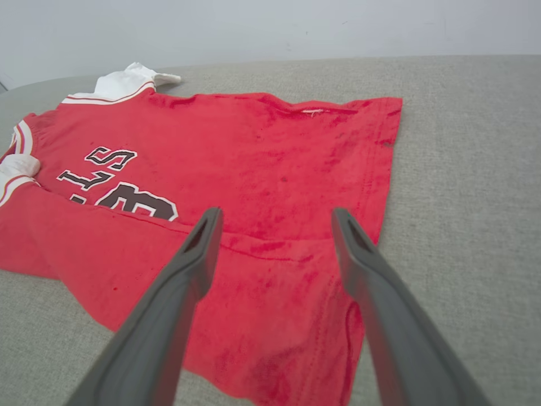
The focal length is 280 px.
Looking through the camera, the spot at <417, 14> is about 17.0 inches away.
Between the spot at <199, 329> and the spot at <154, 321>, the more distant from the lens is the spot at <199, 329>.
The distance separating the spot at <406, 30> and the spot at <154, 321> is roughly 22.3 inches.
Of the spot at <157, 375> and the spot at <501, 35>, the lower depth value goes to the spot at <157, 375>.
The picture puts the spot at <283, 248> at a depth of 6.8 inches.
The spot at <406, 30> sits 17.8 inches from the camera.
